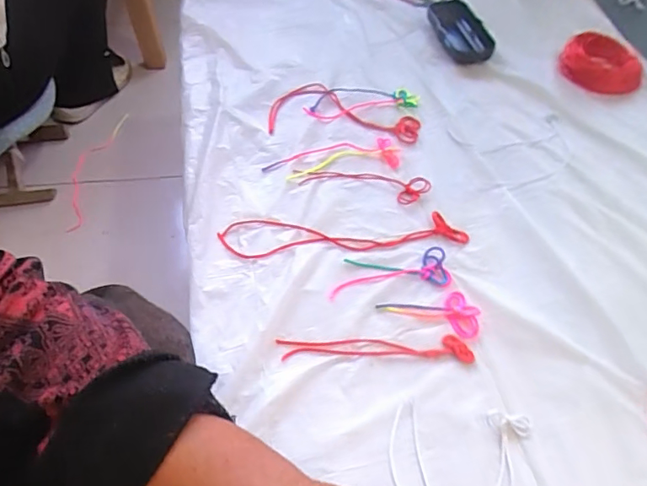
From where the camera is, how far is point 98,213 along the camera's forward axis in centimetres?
102.8

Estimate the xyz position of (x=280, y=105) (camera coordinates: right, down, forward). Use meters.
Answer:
(-0.049, -0.156, 0.562)

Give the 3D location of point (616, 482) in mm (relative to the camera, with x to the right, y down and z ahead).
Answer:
(192, 157, 324)

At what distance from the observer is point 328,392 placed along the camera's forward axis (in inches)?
14.28

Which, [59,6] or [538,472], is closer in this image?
[538,472]

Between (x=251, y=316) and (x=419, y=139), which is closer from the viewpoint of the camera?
(x=251, y=316)

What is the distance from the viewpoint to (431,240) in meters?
0.44

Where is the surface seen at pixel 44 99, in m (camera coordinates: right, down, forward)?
(-0.517, -0.266, 0.913)

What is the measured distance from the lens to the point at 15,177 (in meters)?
1.02

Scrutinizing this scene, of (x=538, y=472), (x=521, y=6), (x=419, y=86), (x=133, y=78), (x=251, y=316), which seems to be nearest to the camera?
(x=538, y=472)

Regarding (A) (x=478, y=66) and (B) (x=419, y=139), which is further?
(A) (x=478, y=66)

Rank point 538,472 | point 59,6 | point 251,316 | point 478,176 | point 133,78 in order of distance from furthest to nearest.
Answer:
point 133,78
point 59,6
point 478,176
point 251,316
point 538,472

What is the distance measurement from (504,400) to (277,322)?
17.9 centimetres

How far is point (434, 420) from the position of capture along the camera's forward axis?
0.35 meters

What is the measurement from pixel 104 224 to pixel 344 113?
0.67 meters

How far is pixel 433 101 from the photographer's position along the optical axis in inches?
22.27

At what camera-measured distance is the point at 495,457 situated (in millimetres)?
337

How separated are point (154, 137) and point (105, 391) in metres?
1.02

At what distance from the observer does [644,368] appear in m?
0.36

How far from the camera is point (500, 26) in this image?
63.2cm

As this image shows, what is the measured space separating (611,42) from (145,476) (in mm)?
655

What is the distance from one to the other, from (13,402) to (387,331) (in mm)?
256

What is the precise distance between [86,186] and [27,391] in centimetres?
92.7
